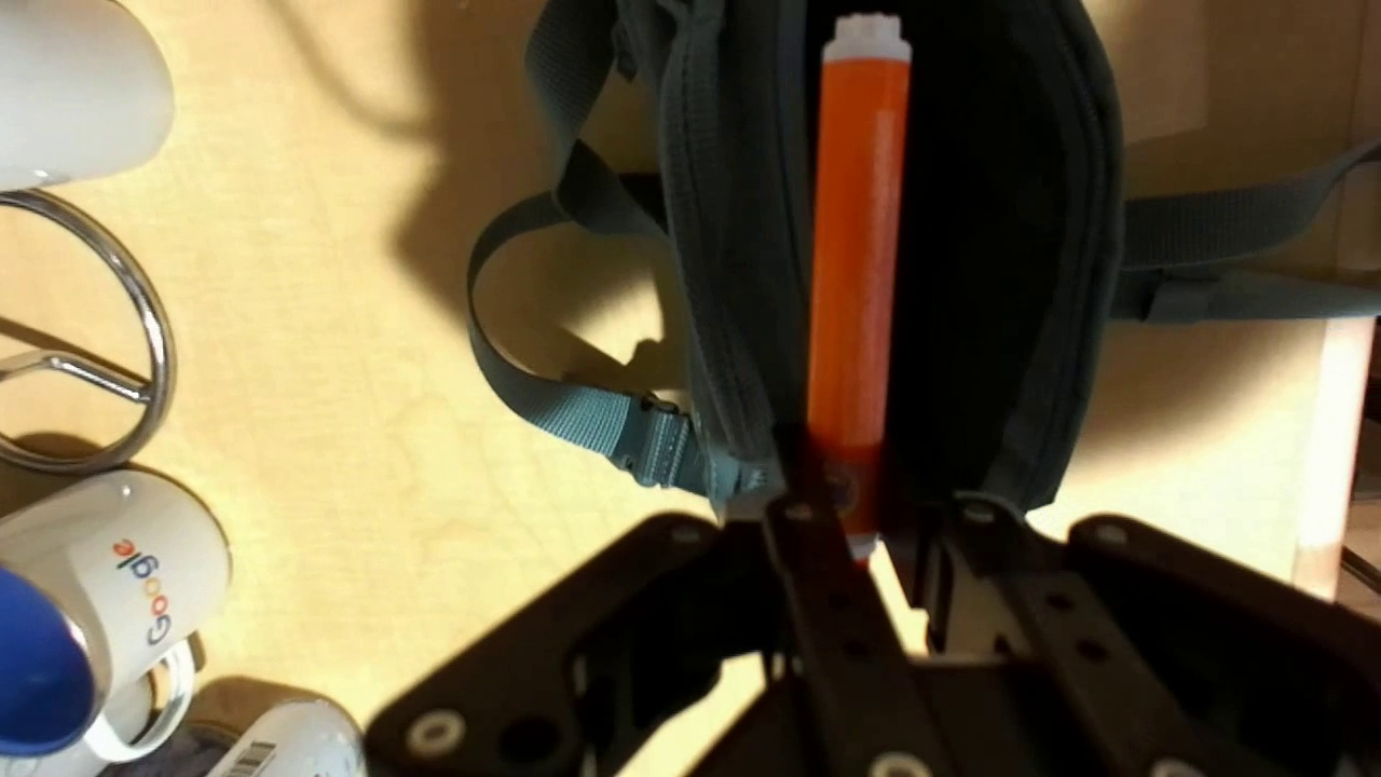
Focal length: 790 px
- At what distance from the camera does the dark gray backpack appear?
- ~21 centimetres
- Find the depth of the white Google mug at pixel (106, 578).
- ~33 centimetres
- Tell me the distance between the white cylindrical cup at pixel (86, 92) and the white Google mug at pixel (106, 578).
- ~19 centimetres
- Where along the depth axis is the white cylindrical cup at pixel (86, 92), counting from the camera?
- ~30 centimetres
